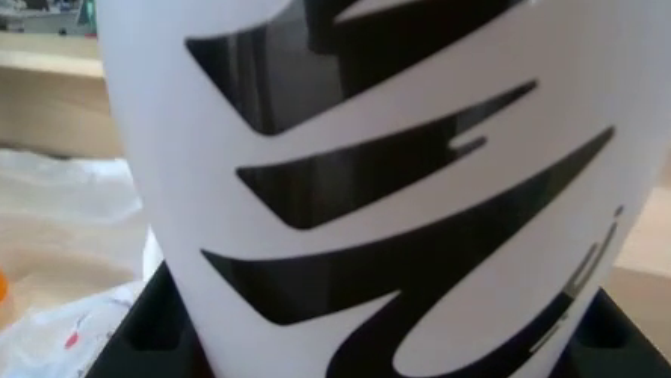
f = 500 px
The surface at (59, 268) sits 0.450 m from the camera.
Measured from the camera, the surface at (284, 260) is 0.057 m away.
Of the surface at (445, 321) and the surface at (662, 215), the more remote from the camera is the surface at (662, 215).
Looking at the surface at (213, 74) and the surface at (71, 118), the one further back is the surface at (71, 118).
